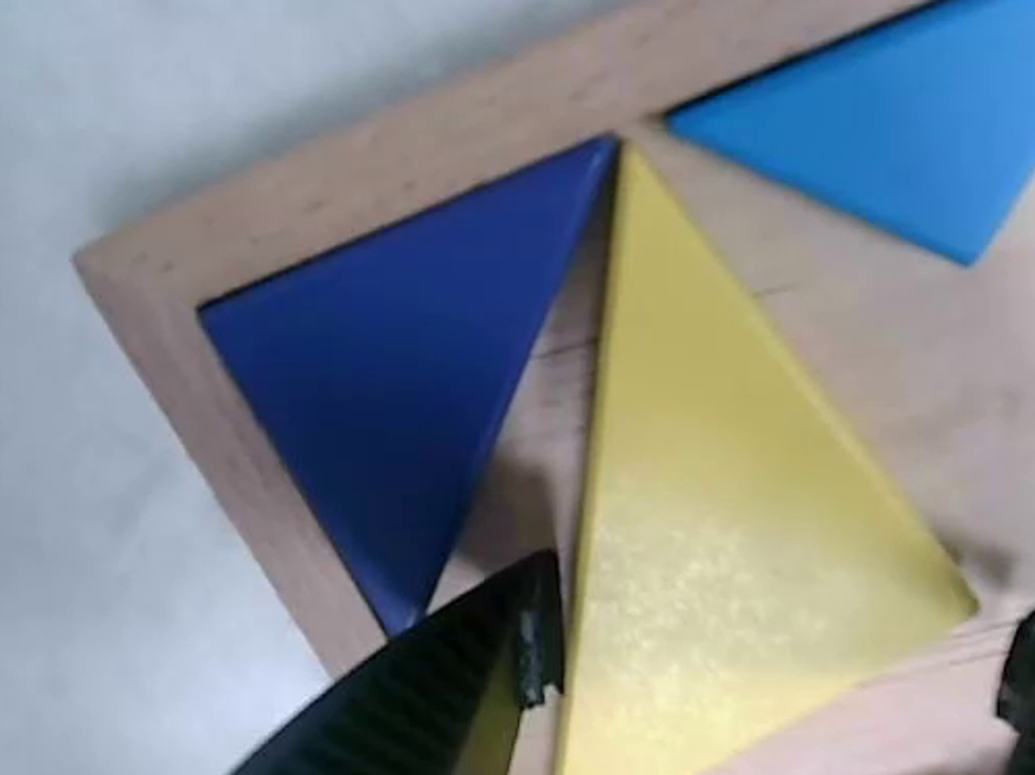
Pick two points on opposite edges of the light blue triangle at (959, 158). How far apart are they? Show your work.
True size ≈ 2.4 cm
Endpoints: (901, 16), (992, 237)
Apparent size = √((992 - 901)² + (237 - 16)²) = 239 px
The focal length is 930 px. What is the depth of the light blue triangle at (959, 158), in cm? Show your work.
Distance = focal length × true size / apparent size = 930 × 2.4 / 239 = 9.3 cm
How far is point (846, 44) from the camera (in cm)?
9.5
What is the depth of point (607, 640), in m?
0.127
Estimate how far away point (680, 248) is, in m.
0.105
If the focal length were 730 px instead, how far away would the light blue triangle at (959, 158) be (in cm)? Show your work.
Distance = focal length × true size / apparent size = 730 × 2.4 / 239 = 7.3 cm
